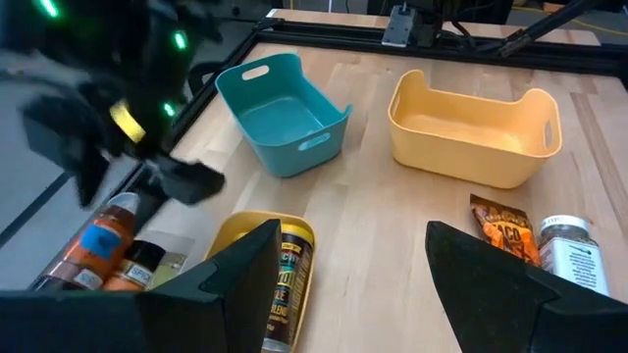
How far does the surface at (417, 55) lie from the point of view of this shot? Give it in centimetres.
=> 66 cm
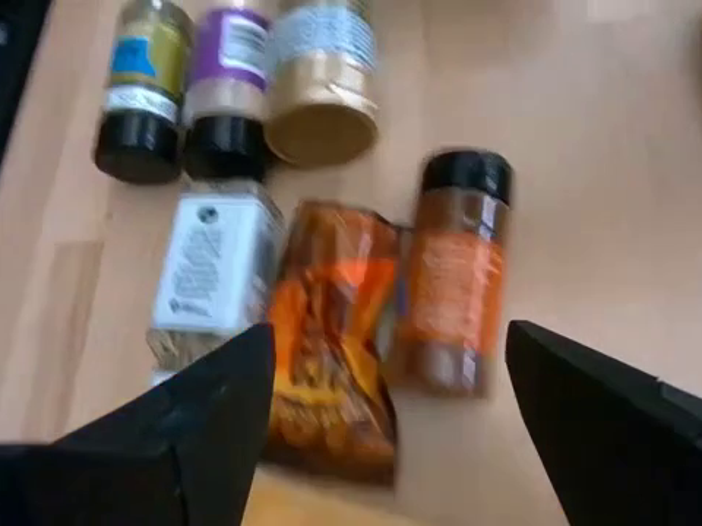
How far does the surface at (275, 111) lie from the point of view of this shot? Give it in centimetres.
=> 24 cm
